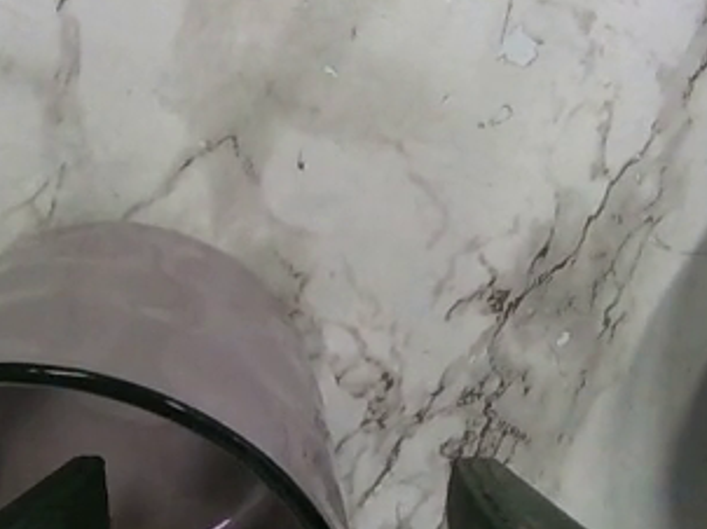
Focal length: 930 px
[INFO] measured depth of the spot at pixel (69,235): 0.18 meters.
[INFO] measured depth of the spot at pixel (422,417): 0.21 meters.
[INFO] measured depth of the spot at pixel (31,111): 0.18 meters.
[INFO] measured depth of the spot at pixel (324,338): 0.20 meters.
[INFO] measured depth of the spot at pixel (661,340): 0.21 meters.
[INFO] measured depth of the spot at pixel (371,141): 0.19 meters.
